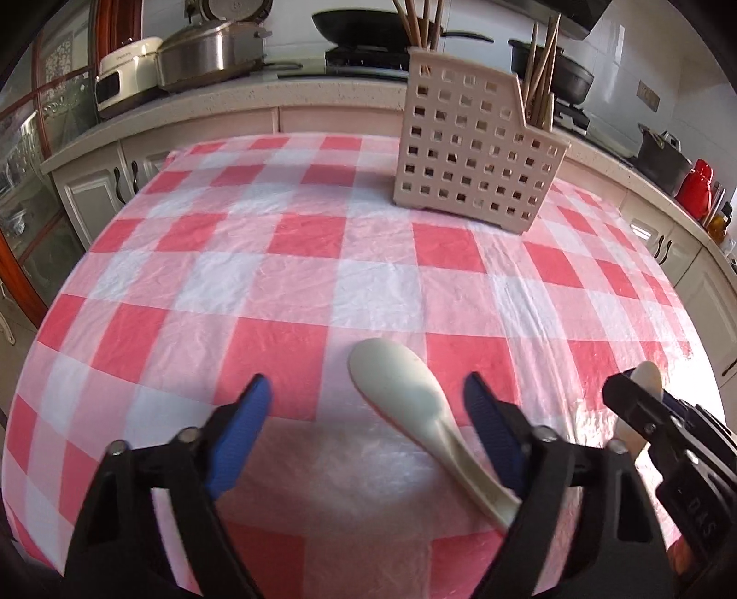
* **more remote of the kitchen counter at <231, 92> and the spot at <307, 367>:** the kitchen counter at <231, 92>
* **depth reading for the spot at <292, 322>:** 6.4 inches
* **the spot at <422, 514> range from camera:** 4.0 inches
* **the spot at <229, 338> depth estimate:** 6.0 inches
